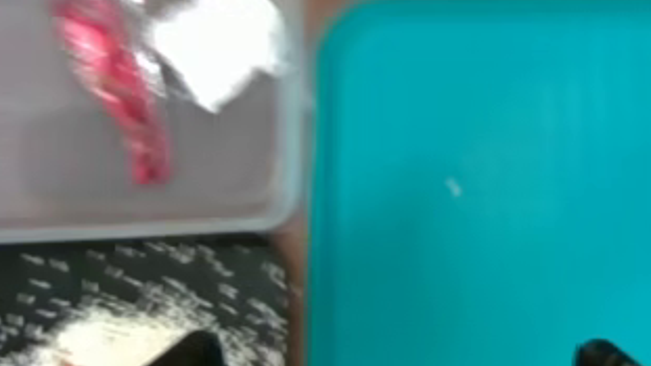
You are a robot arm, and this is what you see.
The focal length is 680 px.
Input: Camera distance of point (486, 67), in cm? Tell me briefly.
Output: 44.0 centimetres from the camera.
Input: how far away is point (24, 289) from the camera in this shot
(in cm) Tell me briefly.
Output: 48.2 centimetres from the camera.
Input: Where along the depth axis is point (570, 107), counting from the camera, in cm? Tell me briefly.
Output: About 43.0 centimetres.
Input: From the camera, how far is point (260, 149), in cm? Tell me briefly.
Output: The camera is 46.1 centimetres from point (260, 149).
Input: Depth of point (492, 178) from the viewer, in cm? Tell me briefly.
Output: Somewhere near 43.7 centimetres.
